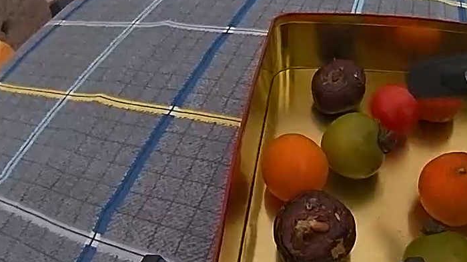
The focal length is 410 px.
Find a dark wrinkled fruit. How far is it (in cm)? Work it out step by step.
Position in the image: (314, 231)
Edges: (273, 233), (355, 233)
Span in the image = 355 − 273 = 82 px
Real span ≈ 3.8 cm
Distance = focal length × real span / span in the image = 410 × 3.8 / 82 = 19.0 cm
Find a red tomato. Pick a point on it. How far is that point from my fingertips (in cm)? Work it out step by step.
Where the fingertips would meet: at (280, 260), depth ≈ 13.1 cm
Red tomato: at (392, 107), depth ≈ 24.1 cm
Forward = object depth − fingertip depth = 24.1 − 13.1 = 11.0 cm
Right of the fingertips ≈ 6.8 cm
Down from the fingertips ≈ -6.3 cm
Total distance = √(forward² + right² + down²) = √(11.0² + 6.8² + (-6.3)²) = 14.4 cm
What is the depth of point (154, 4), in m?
0.405
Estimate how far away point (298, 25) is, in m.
0.272
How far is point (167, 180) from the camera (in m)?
0.243
